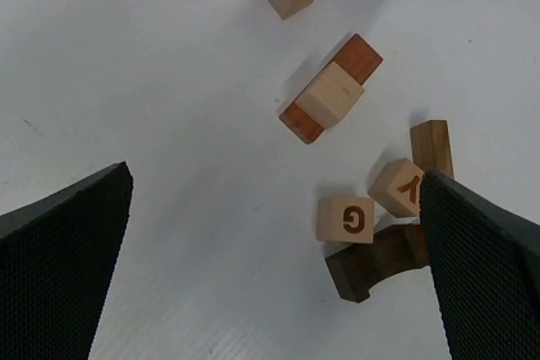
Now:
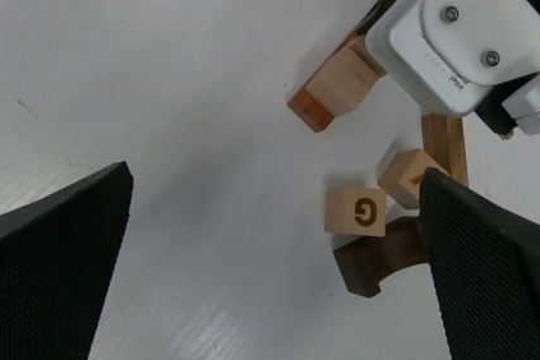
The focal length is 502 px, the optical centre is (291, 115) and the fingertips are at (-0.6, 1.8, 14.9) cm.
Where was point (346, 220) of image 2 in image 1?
[335, 228]
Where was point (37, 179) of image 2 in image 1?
[43, 193]
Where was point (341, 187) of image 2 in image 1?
[331, 196]
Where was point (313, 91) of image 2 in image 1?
[303, 104]
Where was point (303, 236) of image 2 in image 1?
[296, 245]
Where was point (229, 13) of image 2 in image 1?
[222, 33]
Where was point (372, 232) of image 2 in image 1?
[361, 239]
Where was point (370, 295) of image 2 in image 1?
[360, 300]
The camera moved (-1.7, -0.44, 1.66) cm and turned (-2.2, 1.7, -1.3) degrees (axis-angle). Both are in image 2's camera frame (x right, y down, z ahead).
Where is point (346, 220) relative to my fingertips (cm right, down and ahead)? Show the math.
Match in image 1: (335, 228)
Lens distortion: small
Without the rotation = (335, 228) rotated by (2.2, -1.7, 1.3) degrees = (317, 208)
Disparity in x = 317 - 346 = -29 px
Pixels from centre = 317 - 291 = 26 px
Depth = (focal length × move right - pixels from centre × move ahead) / disparity = (502 × (-1.7) - 26 × 1.66) / (-29) = (-853.4 - 43.16) / (-29) = -896.56 / (-29) = 30.9 cm
Right of the camera = (x - centre x) × depth / focal length = (346 - 291) × 30.9 / 502 = 3.4 cm
Down from the camera = (y - centre y) × depth / focal length = (220 - 115) × 30.9 / 502 = 6.5 cm
Offset = (right, down, depth) - fingertips = (3.4, 6.5, 30.9) - (-0.6, 1.8, 14.9) = (4.0, 4.7, 16.0) cm
Is that point where the fingertips would close? no
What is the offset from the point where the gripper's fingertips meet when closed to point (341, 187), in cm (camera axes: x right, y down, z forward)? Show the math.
Match in image 1: (331, 196)
Lens distortion: small
Without the rotation = (331, 196) rotated by (2.2, -1.7, 1.3) degrees = (314, 177)
Disparity in x = 314 - 341 = -27 px
Pixels from centre = 314 - 291 = 23 px
Depth = (focal length × move right - pixels from centre × move ahead) / disparity = (502 × (-1.7) - 23 × 1.66) / (-27) = (-853.4 - 38.18) / (-27) = -891.58 / (-27) = 33.0 cm
Right of the camera = (x - centre x) × depth / focal length = (341 - 291) × 33.0 / 502 = 3.3 cm
Down from the camera = (y - centre y) × depth / focal length = (187 - 115) × 33.0 / 502 = 4.7 cm
Offset = (right, down, depth) - fingertips = (3.3, 4.7, 33.0) - (-0.6, 1.8, 14.9) = (3.9, 2.9, 18.1) cm
Is that point where the fingertips would close? no
